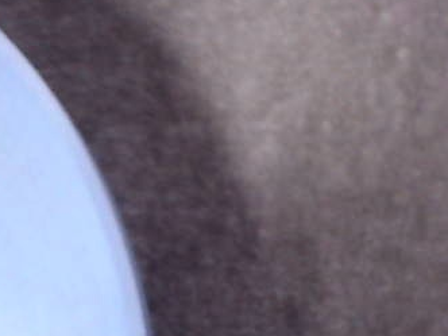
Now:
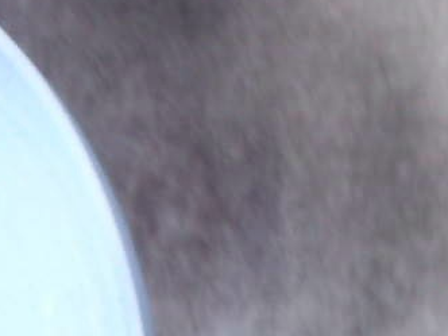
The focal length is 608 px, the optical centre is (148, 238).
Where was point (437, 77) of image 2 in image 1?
[239, 127]
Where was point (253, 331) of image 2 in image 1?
out of view
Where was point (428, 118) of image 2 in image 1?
[231, 183]
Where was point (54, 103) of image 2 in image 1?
moved
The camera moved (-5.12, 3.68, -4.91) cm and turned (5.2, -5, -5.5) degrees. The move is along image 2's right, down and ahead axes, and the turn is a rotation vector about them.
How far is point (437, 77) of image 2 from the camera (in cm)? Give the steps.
Match in image 1: (239, 127)
Lens distortion: small
Without the rotation = (239, 127) rotated by (-5.2, 5, 5.5) degrees = (300, 194)
Parallax in x = 300 - 437 = -137 px
Pixels from centre = 300 - 148 = 152 px
Depth = (focal length · move right - pixels from centre · move ahead) / parallax = (608 · (-5.12) - 152 · (-4.91)) / (-137) = (-3112.96 - (-746.32)) / (-137) = -2366.64 / (-137) = 17.3 cm
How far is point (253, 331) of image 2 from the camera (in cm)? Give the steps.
Match in image 1: out of view, so can't triangulate
Depth ≈ 20.0 cm
